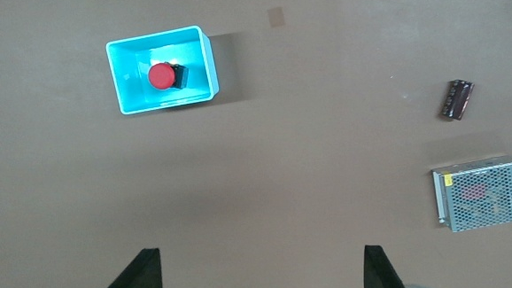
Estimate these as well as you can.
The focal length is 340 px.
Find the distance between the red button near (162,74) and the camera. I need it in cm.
49.5 cm
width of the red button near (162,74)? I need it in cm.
3.7 cm
